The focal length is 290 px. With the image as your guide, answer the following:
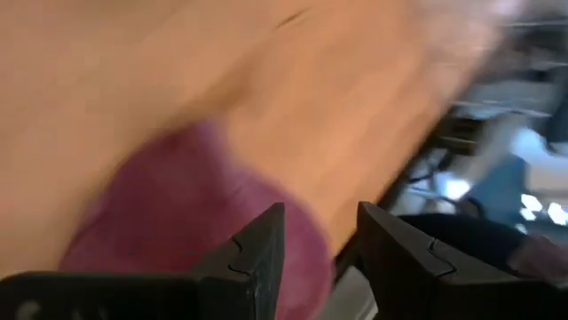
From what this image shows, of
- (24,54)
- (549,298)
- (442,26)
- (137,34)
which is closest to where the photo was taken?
(549,298)

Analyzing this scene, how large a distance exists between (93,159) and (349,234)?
262 millimetres

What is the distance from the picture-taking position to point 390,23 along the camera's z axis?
30.0 cm

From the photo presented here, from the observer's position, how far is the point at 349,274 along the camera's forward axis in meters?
0.339

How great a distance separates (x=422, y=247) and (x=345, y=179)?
243 mm

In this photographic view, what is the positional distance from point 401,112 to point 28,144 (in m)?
0.340

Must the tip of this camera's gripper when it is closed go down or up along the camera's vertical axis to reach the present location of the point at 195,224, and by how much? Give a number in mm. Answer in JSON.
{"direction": "down", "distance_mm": 25}

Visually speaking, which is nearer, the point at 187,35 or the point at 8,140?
the point at 8,140

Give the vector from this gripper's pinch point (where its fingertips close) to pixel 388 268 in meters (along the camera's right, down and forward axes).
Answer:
(0.016, 0.008, -0.035)

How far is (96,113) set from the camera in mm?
168

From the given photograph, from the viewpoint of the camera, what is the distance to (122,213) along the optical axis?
0.610 ft

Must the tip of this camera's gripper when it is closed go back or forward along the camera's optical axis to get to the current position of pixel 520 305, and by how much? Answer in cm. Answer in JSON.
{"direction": "back", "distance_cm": 7.1}

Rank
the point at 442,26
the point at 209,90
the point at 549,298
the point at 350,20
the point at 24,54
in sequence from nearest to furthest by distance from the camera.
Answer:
the point at 549,298, the point at 24,54, the point at 209,90, the point at 350,20, the point at 442,26

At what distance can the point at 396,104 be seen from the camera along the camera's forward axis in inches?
13.17

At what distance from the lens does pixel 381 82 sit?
1.019 feet

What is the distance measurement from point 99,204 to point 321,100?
193 millimetres

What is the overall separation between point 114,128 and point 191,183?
0.195 ft

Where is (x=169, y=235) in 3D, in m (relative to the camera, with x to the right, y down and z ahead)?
(-0.083, 0.050, 0.202)

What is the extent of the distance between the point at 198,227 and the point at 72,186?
0.270ft

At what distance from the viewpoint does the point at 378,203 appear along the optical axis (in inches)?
13.96

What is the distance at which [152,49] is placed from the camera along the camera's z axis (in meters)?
0.179

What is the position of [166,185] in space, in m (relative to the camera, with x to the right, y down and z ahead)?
(-0.082, 0.015, 0.196)

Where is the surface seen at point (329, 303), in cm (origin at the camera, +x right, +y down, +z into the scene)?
(4.9, 16.0, 32.8)

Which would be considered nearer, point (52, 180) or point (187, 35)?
point (52, 180)

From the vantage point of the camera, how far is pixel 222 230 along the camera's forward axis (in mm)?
222

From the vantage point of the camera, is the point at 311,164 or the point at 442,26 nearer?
the point at 311,164

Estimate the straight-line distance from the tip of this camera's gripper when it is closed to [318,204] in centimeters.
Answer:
18.6
